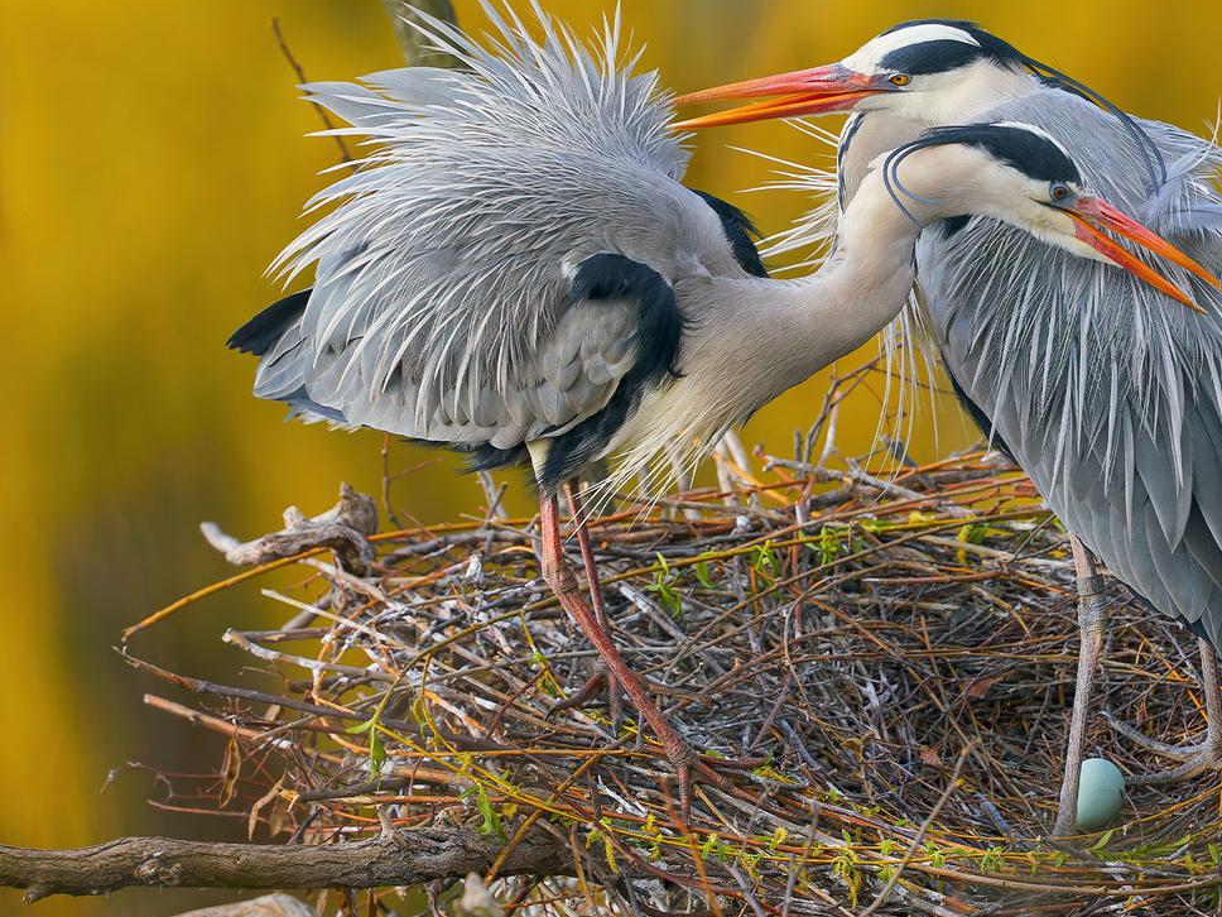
What's the distance from my viewpoint to the point at 593,125?
1: 1.34 m
2: 0.58 m
3: 0.88 m
4: 2.03 m
1
Nearer to camera: the grey heron at 593,273, or the point at 42,654?
1: the grey heron at 593,273
2: the point at 42,654
1
quick q: the point at 611,111 under 3 m from the cam?
1: No
2: Yes
2
